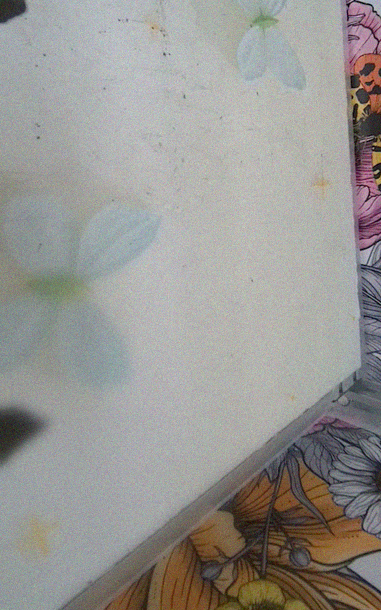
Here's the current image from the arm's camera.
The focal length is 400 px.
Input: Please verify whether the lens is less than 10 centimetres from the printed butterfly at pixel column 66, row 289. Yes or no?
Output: No.
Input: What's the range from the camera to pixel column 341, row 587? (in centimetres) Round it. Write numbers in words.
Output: Thirty-two centimetres.
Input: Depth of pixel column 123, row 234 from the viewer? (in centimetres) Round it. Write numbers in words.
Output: Twenty-three centimetres.
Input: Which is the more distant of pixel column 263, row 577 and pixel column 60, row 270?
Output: Pixel column 263, row 577.
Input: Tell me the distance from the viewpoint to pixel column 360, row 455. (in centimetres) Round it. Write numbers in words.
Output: Forty-two centimetres.
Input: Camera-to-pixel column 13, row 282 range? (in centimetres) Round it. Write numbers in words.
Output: Twenty centimetres.
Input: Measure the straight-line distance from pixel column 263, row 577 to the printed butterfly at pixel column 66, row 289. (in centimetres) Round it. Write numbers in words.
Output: Twenty-six centimetres.
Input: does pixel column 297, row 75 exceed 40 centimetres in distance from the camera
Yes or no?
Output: No.
